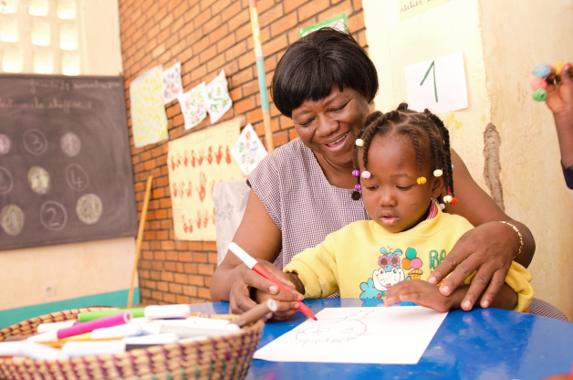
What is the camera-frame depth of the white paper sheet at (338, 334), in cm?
77.1
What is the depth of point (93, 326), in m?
0.591
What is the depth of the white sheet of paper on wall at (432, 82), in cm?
195.1
